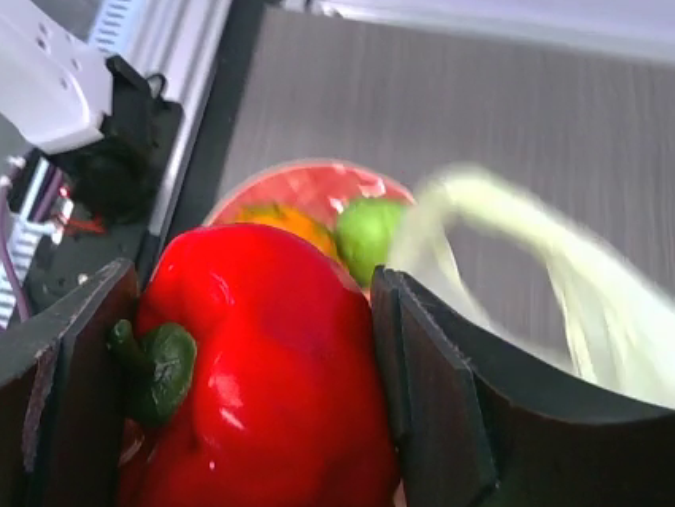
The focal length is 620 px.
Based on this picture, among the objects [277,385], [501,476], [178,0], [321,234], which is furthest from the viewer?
[178,0]

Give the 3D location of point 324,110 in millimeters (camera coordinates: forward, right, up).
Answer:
(582, -13, 135)

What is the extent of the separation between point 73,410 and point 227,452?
27mm

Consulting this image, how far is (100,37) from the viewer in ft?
1.944

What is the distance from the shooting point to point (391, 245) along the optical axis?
45.2 centimetres

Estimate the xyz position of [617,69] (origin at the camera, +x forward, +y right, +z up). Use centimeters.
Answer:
(61.6, 26.9, 17.9)

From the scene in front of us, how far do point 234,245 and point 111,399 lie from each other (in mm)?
39

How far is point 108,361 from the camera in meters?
0.113

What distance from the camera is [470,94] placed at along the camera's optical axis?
0.597 m

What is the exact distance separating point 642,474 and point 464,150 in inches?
21.36

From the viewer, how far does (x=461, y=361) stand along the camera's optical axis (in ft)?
0.307

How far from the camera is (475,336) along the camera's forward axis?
0.343 ft

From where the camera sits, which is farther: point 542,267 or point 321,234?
point 542,267

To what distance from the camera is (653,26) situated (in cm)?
66.8

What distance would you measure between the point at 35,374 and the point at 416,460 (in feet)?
0.228

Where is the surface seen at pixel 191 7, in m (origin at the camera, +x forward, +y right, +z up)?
(0.612, -0.150, 0.253)

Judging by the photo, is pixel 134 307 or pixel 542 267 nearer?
pixel 134 307

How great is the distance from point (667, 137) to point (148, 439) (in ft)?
1.965

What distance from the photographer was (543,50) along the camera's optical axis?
620 mm

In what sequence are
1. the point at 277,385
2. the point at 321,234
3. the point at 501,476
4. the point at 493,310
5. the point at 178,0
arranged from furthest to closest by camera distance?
the point at 178,0 → the point at 493,310 → the point at 321,234 → the point at 277,385 → the point at 501,476

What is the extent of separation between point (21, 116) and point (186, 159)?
0.678 feet

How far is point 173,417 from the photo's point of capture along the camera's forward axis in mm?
116

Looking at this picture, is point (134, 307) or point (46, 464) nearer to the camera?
point (46, 464)
